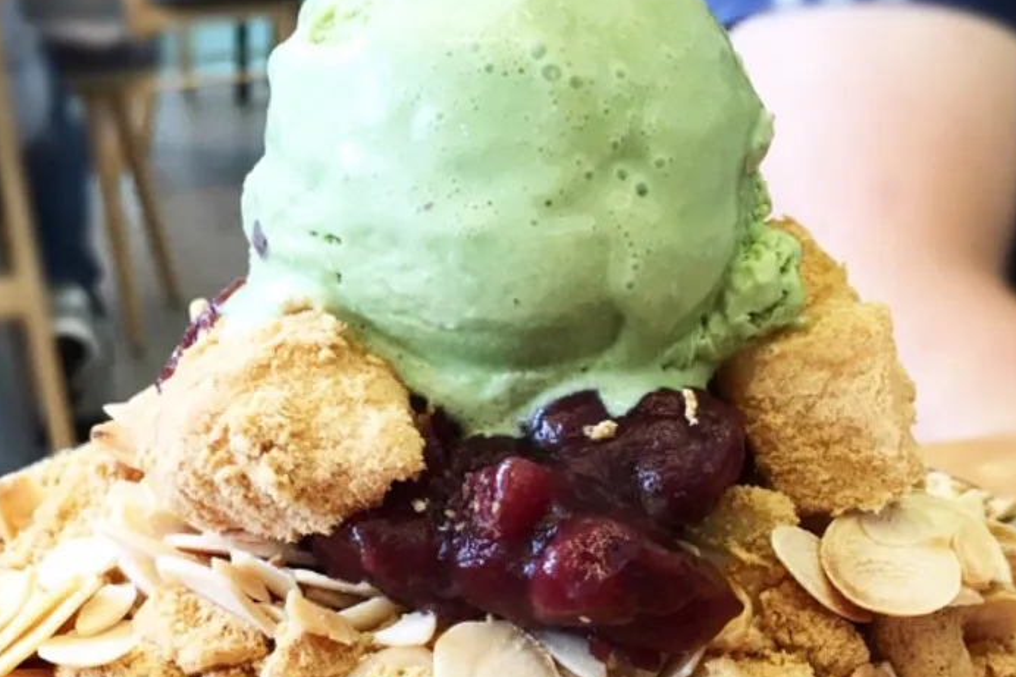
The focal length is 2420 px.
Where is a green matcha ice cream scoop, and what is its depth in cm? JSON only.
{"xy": [519, 166], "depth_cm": 26.9}
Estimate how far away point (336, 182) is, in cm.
27.6
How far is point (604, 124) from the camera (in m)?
0.269
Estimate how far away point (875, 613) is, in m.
0.276
